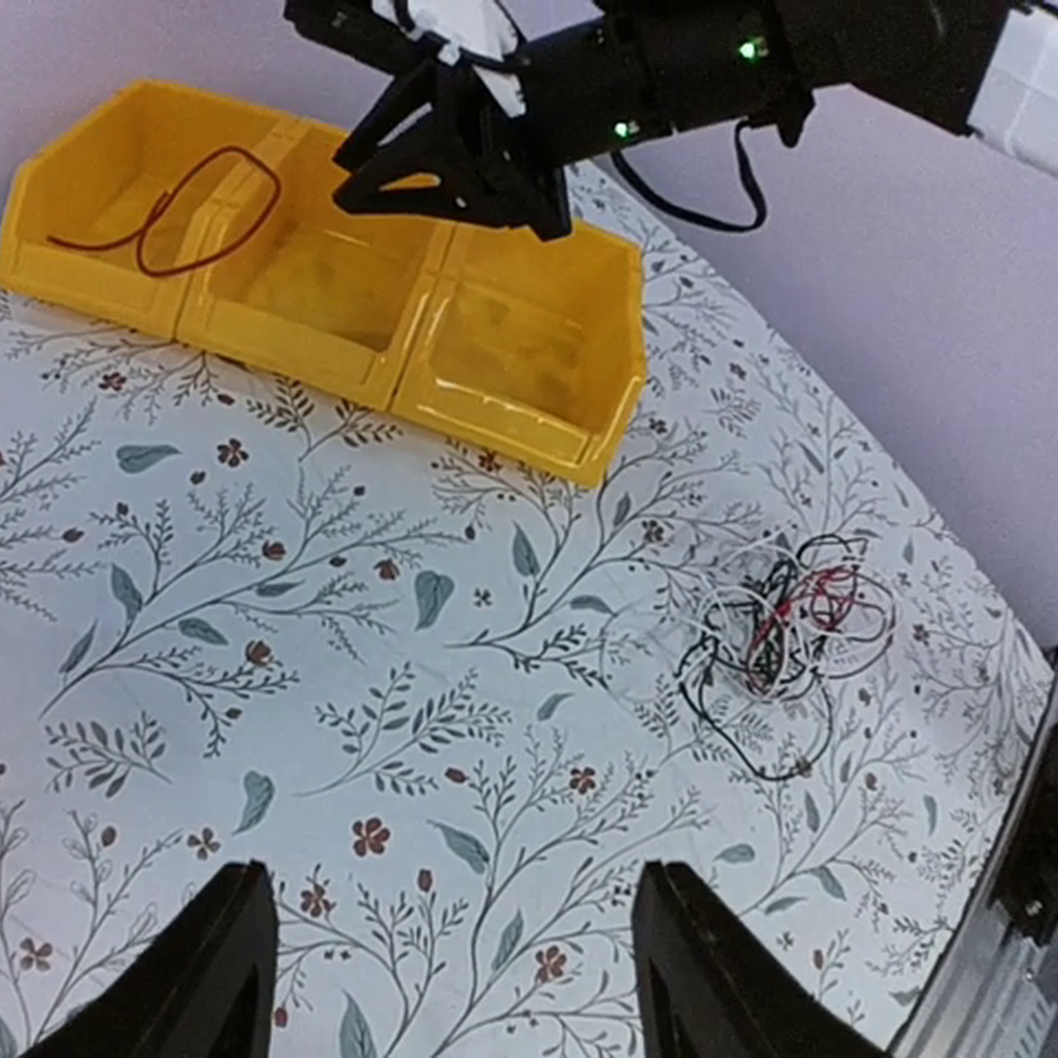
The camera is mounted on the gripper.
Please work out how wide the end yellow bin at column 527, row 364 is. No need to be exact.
12cm
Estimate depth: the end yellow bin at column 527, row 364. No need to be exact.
48cm
